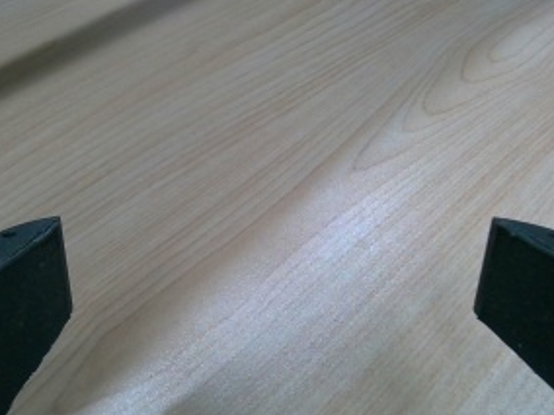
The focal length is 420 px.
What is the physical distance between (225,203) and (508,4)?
19.5cm

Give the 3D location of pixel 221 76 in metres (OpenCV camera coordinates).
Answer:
(-0.029, -0.067, 0.215)

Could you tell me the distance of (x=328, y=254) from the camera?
140 millimetres

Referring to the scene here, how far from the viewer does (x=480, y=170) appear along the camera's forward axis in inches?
6.32

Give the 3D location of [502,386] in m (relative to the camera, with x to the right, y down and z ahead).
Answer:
(0.055, 0.045, 0.111)

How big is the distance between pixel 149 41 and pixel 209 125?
0.098 metres

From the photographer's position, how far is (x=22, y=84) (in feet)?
0.741

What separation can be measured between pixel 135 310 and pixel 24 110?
0.146m

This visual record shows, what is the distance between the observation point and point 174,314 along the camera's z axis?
0.417 feet

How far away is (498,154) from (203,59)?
0.150m

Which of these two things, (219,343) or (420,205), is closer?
(219,343)

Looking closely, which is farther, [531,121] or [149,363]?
[531,121]

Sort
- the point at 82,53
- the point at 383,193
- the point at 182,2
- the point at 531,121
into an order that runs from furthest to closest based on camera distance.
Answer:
the point at 182,2 > the point at 82,53 > the point at 531,121 > the point at 383,193

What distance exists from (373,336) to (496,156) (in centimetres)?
8.8

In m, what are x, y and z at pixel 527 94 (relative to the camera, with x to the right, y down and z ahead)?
(0.103, -0.047, 0.188)

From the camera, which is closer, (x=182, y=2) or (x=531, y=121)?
(x=531, y=121)

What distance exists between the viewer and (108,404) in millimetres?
110

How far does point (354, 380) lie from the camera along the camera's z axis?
0.113 metres

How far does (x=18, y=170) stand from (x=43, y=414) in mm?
113

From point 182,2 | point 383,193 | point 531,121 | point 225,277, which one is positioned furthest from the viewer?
point 182,2

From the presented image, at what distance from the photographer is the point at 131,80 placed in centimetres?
21.9

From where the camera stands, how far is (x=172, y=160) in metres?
0.174

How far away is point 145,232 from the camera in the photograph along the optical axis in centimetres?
14.9
